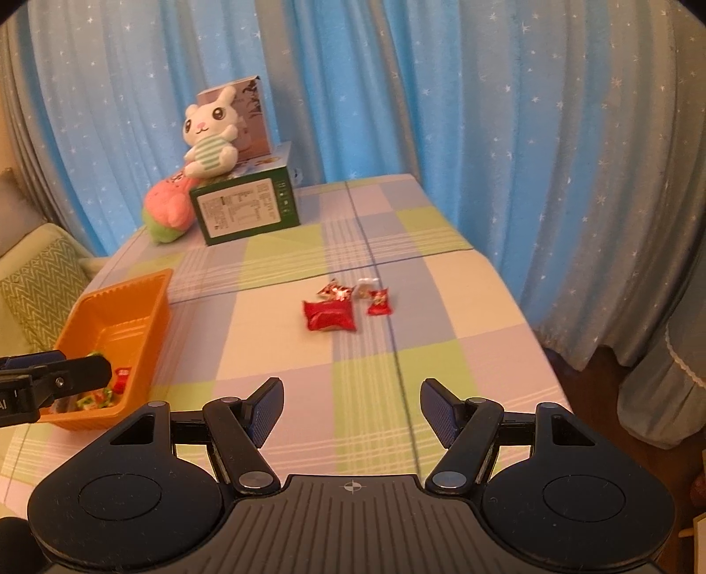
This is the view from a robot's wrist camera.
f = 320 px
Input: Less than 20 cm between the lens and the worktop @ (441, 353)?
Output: No.
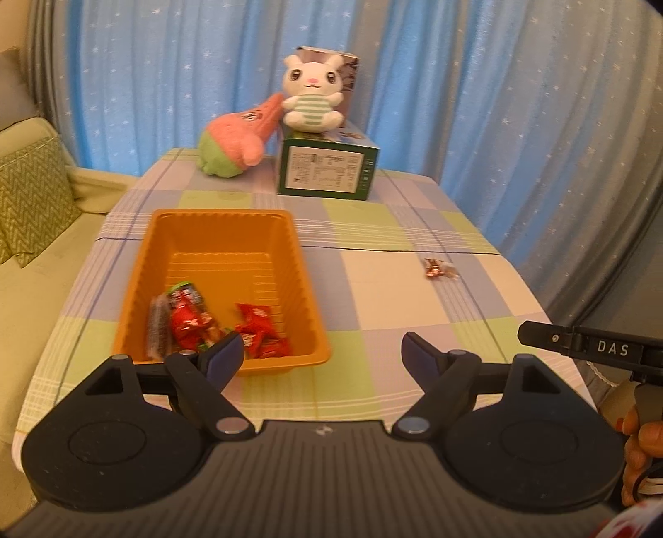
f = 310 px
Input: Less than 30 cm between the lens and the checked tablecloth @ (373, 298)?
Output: No.
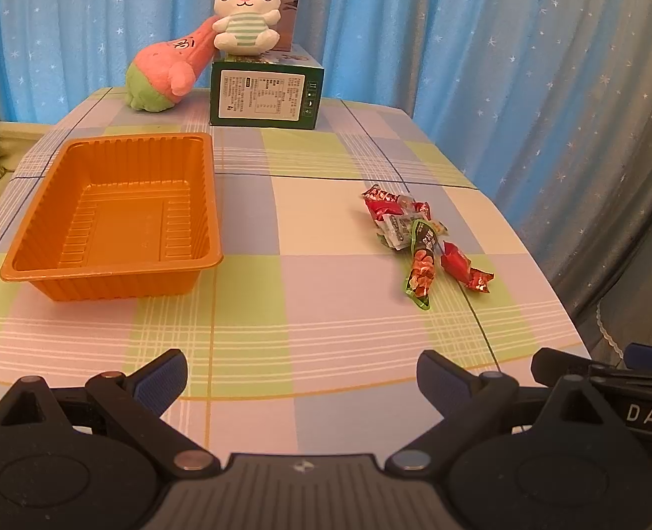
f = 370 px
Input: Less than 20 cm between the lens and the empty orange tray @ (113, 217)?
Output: No.
